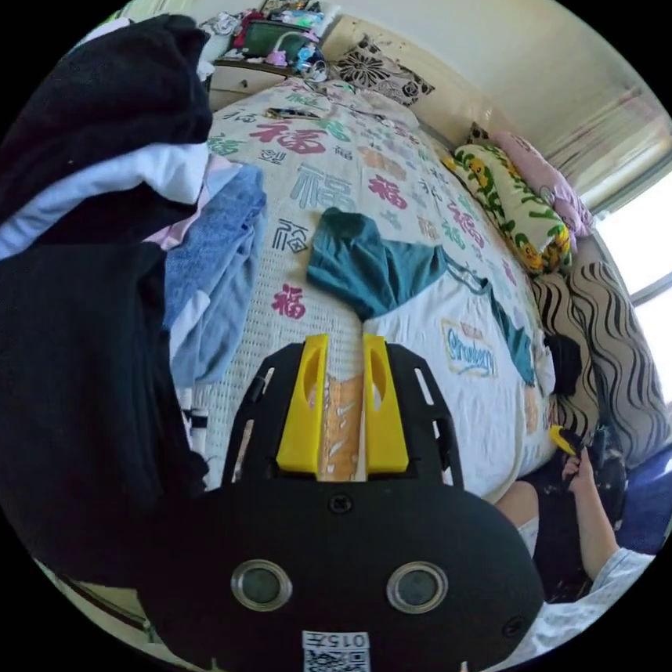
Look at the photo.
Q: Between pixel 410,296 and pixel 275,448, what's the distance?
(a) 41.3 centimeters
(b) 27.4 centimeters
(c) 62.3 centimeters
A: a
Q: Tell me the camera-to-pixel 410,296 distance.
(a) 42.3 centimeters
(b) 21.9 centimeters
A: a
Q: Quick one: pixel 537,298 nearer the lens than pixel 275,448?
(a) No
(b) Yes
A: a
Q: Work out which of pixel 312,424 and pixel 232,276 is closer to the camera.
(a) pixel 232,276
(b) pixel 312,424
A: b
